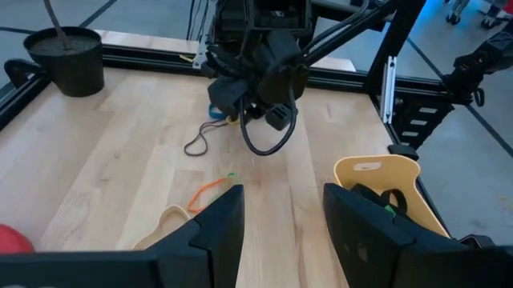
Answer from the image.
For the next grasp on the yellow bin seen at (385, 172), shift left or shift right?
right

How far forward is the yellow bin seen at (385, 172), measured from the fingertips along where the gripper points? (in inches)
10.7

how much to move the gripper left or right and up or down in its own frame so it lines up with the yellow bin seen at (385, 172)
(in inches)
right: 7.4, then down: 4.8

